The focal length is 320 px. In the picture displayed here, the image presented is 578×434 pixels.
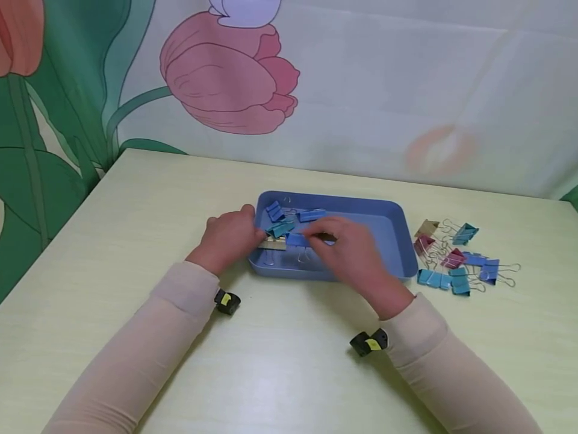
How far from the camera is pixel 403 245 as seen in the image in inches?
22.21

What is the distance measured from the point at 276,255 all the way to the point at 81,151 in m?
0.412

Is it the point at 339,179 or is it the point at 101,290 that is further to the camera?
the point at 339,179

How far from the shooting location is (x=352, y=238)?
0.384 metres

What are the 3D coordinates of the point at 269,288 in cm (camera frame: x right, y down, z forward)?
(-3.0, 12.1, 49.4)

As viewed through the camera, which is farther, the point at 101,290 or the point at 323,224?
the point at 101,290

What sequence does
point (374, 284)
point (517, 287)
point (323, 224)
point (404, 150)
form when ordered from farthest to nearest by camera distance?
point (404, 150) → point (517, 287) → point (323, 224) → point (374, 284)

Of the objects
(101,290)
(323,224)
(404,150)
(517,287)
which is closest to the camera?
(323,224)

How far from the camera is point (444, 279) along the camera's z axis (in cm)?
52.4

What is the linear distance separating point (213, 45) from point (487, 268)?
0.616 m

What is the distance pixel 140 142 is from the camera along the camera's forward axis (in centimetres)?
69.8

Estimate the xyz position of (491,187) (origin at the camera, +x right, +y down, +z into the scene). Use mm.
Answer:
(451, -73, 698)

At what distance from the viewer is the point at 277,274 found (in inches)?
19.62

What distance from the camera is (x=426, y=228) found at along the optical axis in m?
0.569

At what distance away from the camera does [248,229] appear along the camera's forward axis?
0.467 m

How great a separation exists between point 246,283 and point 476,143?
1.753 feet

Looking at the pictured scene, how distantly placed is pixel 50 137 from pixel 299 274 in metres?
0.441

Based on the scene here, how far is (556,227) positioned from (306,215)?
20.98 inches

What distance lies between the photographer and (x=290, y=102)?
575mm

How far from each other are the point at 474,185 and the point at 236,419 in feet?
2.172

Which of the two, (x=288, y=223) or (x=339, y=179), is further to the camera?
(x=339, y=179)

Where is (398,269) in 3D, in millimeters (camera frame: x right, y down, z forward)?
(189, 102, 548)

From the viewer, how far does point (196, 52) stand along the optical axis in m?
0.521
